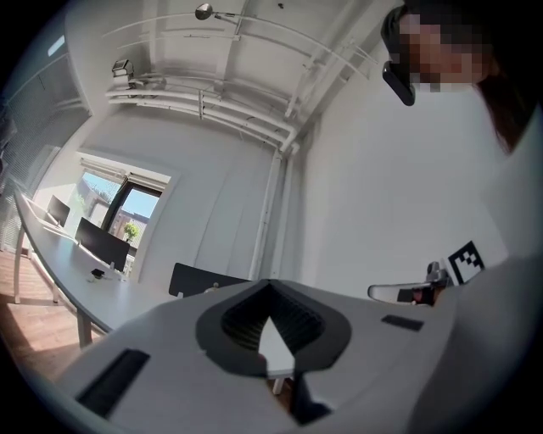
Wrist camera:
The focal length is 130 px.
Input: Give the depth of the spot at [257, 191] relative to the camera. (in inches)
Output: Approx. 57.7 inches.
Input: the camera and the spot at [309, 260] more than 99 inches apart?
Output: No.
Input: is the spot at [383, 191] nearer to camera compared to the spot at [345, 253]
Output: Yes.
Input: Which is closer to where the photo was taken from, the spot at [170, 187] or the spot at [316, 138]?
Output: The spot at [170, 187].
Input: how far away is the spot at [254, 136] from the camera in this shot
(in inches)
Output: Approx. 63.8 inches.
